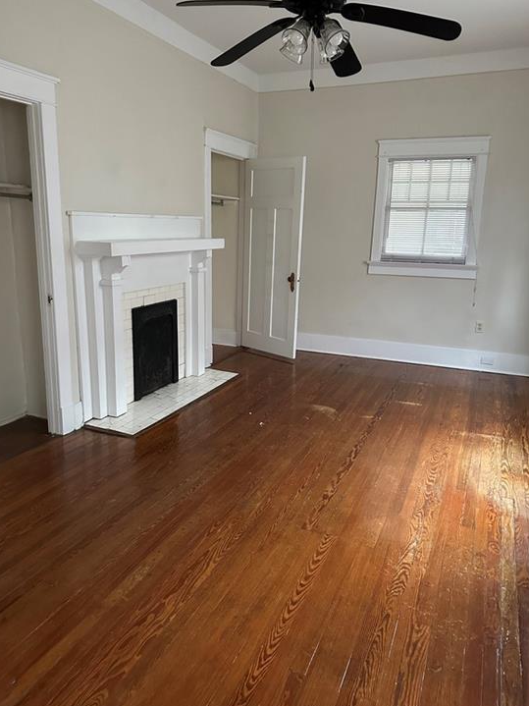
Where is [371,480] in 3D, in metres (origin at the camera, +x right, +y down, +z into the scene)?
(0.61, 0.73, 2.94)

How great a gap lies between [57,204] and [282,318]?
270 centimetres

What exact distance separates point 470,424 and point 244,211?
317cm

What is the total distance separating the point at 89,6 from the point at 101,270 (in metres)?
1.67

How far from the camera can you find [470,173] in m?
4.87

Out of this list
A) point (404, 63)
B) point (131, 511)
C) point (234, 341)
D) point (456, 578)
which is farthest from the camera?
point (234, 341)

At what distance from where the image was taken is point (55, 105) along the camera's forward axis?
3.03 meters

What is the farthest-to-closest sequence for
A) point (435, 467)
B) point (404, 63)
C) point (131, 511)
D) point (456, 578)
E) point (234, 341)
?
point (234, 341), point (404, 63), point (435, 467), point (131, 511), point (456, 578)

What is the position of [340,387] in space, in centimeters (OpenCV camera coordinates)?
(68, 31, 459)

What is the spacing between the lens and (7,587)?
6.62ft

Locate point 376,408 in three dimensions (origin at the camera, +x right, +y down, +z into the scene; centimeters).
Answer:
(89, 45, 407)

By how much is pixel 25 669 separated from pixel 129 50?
12.2 ft

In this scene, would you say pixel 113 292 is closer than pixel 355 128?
Yes

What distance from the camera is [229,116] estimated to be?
4.97 meters

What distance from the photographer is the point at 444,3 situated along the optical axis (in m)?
3.52

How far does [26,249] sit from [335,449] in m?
2.46

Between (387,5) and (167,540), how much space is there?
12.5 ft

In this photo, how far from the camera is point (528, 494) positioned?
286cm

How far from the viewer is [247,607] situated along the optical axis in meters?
1.97

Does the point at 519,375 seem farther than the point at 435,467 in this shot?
Yes

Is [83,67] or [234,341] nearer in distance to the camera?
[83,67]

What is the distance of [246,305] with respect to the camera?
18.6 ft

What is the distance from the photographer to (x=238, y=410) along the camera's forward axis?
3.95m
